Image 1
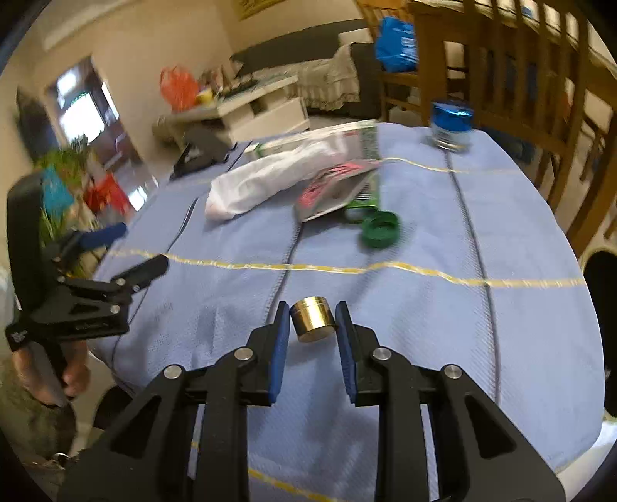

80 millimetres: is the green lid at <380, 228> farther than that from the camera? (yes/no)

yes

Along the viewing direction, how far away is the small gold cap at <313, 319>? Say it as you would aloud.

one hundred seven millimetres

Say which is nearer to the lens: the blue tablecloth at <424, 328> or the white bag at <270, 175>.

the blue tablecloth

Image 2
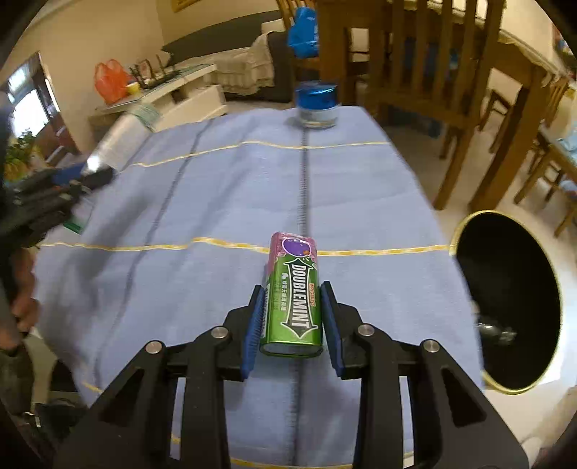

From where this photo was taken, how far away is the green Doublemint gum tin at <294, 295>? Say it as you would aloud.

one hundred ten millimetres

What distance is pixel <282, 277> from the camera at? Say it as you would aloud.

one hundred sixteen millimetres

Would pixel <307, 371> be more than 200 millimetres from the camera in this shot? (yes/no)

no

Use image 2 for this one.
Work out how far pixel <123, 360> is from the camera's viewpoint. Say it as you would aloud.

one hundred twenty-one millimetres

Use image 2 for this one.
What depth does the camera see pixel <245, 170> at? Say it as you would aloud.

two hundred forty-five millimetres

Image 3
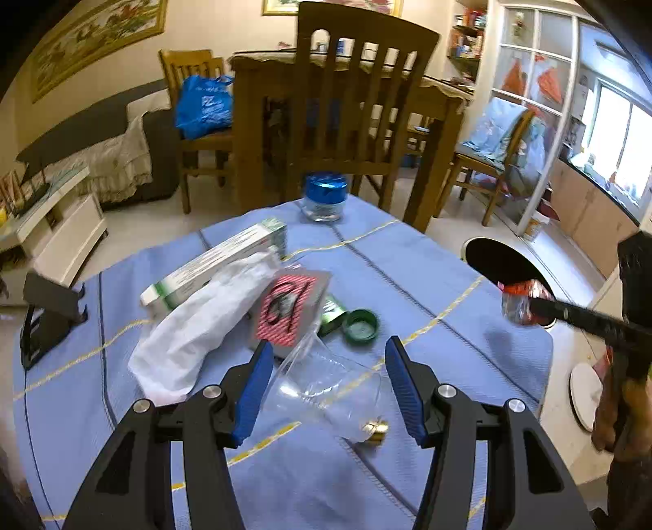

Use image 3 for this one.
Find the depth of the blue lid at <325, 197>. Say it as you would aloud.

three hundred forty-one millimetres

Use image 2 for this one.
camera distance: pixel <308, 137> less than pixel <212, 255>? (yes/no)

no

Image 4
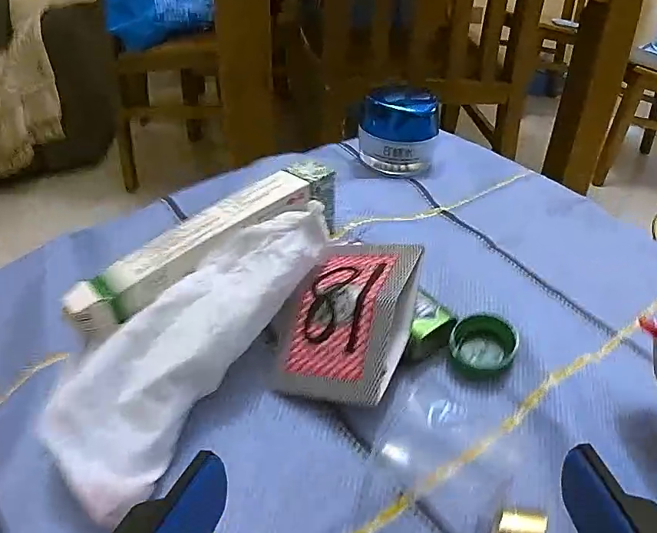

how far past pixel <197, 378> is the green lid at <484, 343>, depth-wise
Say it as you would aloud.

thirty-five millimetres

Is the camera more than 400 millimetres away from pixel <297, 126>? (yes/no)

yes

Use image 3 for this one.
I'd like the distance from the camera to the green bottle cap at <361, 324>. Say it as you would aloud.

two hundred thirty millimetres

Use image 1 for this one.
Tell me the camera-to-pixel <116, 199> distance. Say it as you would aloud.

one thousand five hundred seventy-nine millimetres

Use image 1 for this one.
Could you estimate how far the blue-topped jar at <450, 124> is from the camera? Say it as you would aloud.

two hundred thirty-four millimetres

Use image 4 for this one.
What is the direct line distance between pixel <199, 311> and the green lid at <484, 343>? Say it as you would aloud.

one hundred thirty-seven millimetres

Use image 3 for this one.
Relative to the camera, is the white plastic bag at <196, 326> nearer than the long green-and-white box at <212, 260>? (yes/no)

yes

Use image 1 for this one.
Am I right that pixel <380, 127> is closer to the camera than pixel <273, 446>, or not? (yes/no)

no

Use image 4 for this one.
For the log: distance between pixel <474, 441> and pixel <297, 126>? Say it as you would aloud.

eight hundred sixty-three millimetres

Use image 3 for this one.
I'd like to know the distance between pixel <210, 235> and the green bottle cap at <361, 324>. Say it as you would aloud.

two hundred thirty millimetres

